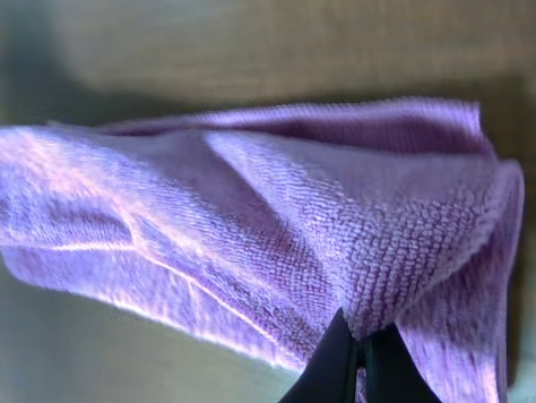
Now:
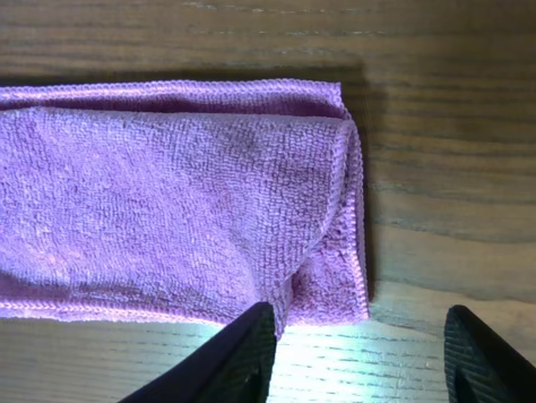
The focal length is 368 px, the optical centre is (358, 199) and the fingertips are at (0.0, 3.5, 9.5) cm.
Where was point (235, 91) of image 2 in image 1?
[356, 115]
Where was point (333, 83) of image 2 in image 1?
[469, 102]
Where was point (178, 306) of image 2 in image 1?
[276, 325]
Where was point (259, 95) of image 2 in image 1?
[382, 120]
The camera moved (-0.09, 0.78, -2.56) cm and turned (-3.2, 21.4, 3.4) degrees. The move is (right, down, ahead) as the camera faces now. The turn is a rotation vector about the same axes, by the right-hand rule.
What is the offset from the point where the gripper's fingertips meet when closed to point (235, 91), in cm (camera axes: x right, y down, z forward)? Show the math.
Same point in image 1: (356, 115)
Lens distortion: small
With the camera's turn undone = (356, 115) rotated by (3.2, -21.4, -3.4) degrees = (204, 90)
Parallax in x = 204 − 235 = -31 px
Pixels from centre = 204 − 358 = -154 px
Depth = (focal length × move right − pixels from centre × move ahead) / parallax = (368 × (-0.09) − (-154) × (-2.56)) / (-31) = (-33.12 − 394.24) / (-31) = -427.36 / (-31) = 13.8 cm
Right of the camera = (x − centre x) × depth / focal length = (235 − 358) × 13.8 / 368 = -4.6 cm
Down from the camera = (y − centre y) × depth / focal length = (91 − 199) × 13.8 / 368 = -4.0 cm
Offset = (right, down, depth) − fingertips = (-4.6, -4.0, 13.8) − (0.0, 3.5, 9.5) = (-4.6, -7.5, 4.3) cm
Between the fingers? no
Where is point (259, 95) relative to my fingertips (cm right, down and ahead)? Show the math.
Same point in image 1: (382, 120)
Lens distortion: small
With the camera's turn undone = (382, 120) rotated by (3.2, -21.4, -3.4) degrees = (234, 96)
Parallax in x = 234 − 259 = -25 px
Pixels from centre = 234 − 358 = -124 px
Depth = (focal length × move right − pixels from centre × move ahead) / parallax = (368 × (-0.09) − (-124) × (-2.56)) / (-25) = (-33.12 − 317.44) / (-25) = -350.56 / (-25) = 14.0 cm
Right of the camera = (x − centre x) × depth / focal length = (259 − 358) × 14.0 / 368 = -3.8 cm
Down from the camera = (y − centre y) × depth / focal length = (95 − 199) × 14.0 / 368 = -4.0 cm
Offset = (right, down, depth) − fingertips = (-3.8, -4.0, 14.0) − (0.0, 3.5, 9.5) = (-3.8, -7.5, 4.5) cm
Between the fingers? no
